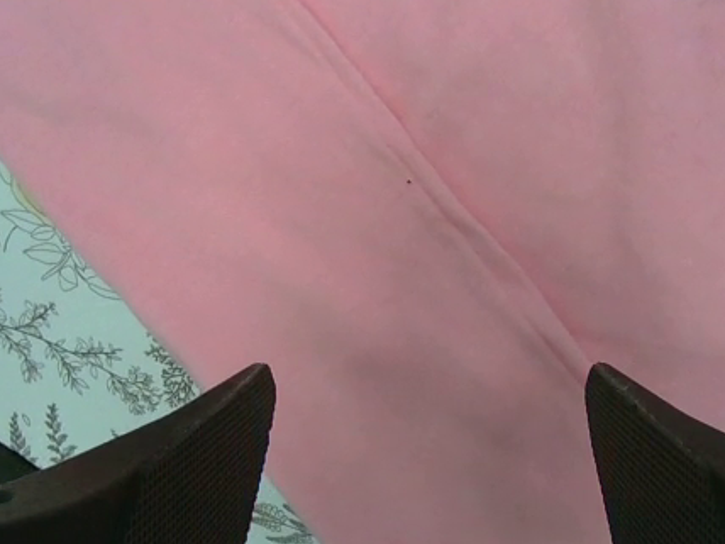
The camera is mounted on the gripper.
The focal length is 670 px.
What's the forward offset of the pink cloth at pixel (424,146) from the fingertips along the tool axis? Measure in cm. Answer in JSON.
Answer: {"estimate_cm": 8.6}
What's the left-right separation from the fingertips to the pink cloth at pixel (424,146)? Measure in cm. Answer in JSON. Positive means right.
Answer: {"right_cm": -0.2}
